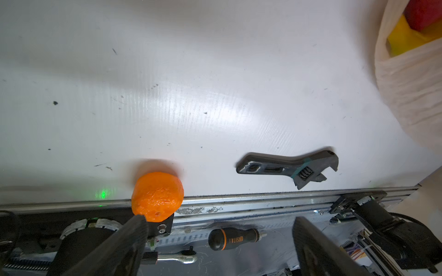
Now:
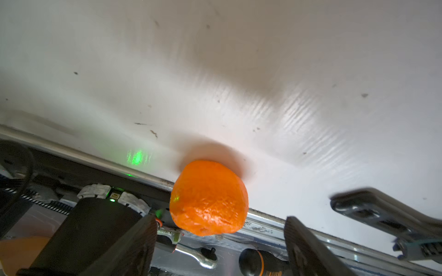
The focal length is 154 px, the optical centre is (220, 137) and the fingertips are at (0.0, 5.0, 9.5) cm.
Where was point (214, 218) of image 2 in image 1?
[157, 201]
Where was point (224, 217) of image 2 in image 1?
[164, 198]
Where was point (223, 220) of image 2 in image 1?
[164, 200]
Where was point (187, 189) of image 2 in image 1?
[138, 192]
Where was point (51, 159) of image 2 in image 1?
[32, 217]
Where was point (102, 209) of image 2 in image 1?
[84, 237]
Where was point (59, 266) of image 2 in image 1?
out of view
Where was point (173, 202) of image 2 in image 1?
[132, 204]
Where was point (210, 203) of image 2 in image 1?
[152, 193]
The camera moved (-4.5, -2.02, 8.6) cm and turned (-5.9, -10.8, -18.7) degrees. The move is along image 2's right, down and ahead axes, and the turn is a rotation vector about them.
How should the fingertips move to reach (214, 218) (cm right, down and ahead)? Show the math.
Match in image 1: (157, 201)
Lens distortion: small
Without the rotation = (157, 201) rotated by (5.9, 10.8, 18.7) degrees = (177, 163)
Shift in y = 163 - 218 = -55 px
Pixels from centre = 163 - 137 = 26 px
Depth = (focal length * move down - pixels from centre * move ahead) / shift = (154 * (-2.02) - 26 * 8.6) / (-55) = (-311.08 - 223.6) / (-55) = -534.68 / (-55) = 9.7 cm
Right of the camera: about -0.4 cm
Down from the camera: about 4.8 cm
From the fingertips = (right, down, depth) - fingertips = (-0.4, 4.8, 9.7) - (0.0, 5.0, 9.5) = (-0.4, -0.2, 0.2) cm
Between the fingers? yes
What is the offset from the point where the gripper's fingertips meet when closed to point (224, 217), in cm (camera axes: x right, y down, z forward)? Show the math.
Match in image 1: (164, 198)
Lens distortion: small
Without the rotation = (164, 198) rotated by (5.9, 10.8, 18.7) degrees = (183, 163)
Shift in y = 163 - 217 = -54 px
Pixels from centre = 163 - 137 = 26 px
Depth = (focal length * move down - pixels from centre * move ahead) / shift = (154 * (-2.02) - 26 * 8.6) / (-54) = (-311.08 - 223.6) / (-54) = -534.68 / (-54) = 9.9 cm
Right of the camera: about 0.3 cm
Down from the camera: about 4.8 cm
From the fingertips = (right, down, depth) - fingertips = (0.3, 4.8, 9.9) - (0.0, 5.0, 9.5) = (0.3, -0.2, 0.4) cm
Between the fingers? yes
